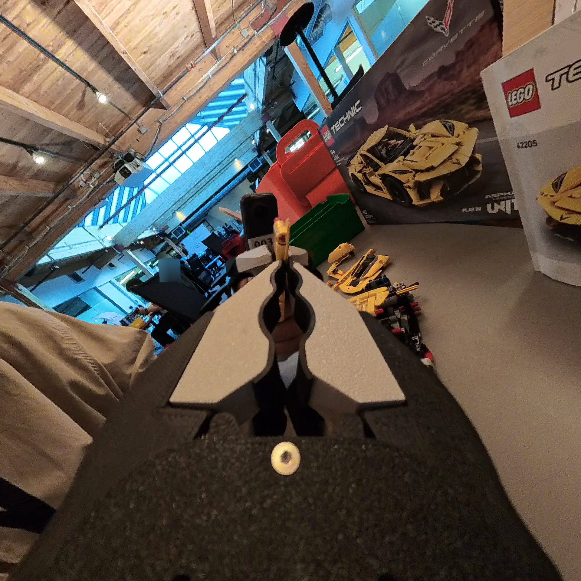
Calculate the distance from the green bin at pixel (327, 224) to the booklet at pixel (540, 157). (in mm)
Somewhere around 455 millimeters.

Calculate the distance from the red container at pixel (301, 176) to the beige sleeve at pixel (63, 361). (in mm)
Somewhere around 729 millimeters.

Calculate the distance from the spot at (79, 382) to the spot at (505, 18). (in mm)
Somewhere around 619 millimeters.

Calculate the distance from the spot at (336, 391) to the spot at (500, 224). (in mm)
Somewhere around 401 millimeters.

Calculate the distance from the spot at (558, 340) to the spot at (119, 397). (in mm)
Somewhere around 539 millimeters.

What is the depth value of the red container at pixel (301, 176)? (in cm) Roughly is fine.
About 78 centimeters from the camera.

